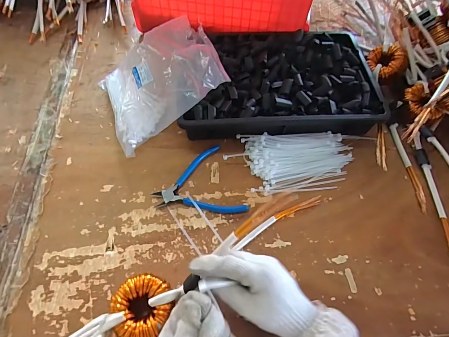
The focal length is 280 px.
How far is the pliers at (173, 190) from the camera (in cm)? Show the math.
Edge pixels: (151, 194), (249, 208)
Real size parallel to the image plane ~ 16.0 cm
Apparent size = sqrt((249 - 151)**2 + (208 - 194)**2) = 99 px
Distance from the camera = focal length * real size / apparent size = 280 * 16.0 / 99 = 45.3 cm
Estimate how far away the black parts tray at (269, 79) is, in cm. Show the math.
Edge pixels: (178, 119), (389, 111)
Real size parallel to the image plane ~ 41.3 cm
Apparent size = sqrt((389 - 178)**2 + (119 - 111)**2) = 211 px
Distance from the camera = focal length * real size / apparent size = 280 * 41.3 / 211 = 54.8 cm
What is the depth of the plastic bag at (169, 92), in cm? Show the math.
Edge pixels: (115, 131), (216, 50)
Real size parallel to the image plane ~ 23.1 cm
Apparent size = sqrt((216 - 115)**2 + (131 - 50)**2) = 129 px
Distance from the camera = focal length * real size / apparent size = 280 * 23.1 / 129 = 50.1 cm
